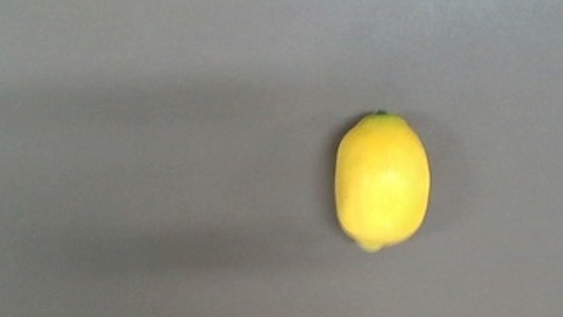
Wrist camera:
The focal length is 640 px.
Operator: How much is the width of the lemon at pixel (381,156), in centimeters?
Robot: 5.9 centimeters
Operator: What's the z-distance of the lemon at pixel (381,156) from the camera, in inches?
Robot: 15.3 inches
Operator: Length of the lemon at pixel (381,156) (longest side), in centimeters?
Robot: 8.6 centimeters
